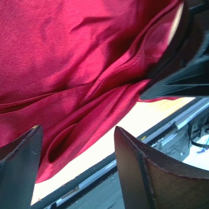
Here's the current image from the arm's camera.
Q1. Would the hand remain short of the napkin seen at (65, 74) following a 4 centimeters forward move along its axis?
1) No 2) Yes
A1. 2

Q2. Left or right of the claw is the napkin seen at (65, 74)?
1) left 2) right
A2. 1

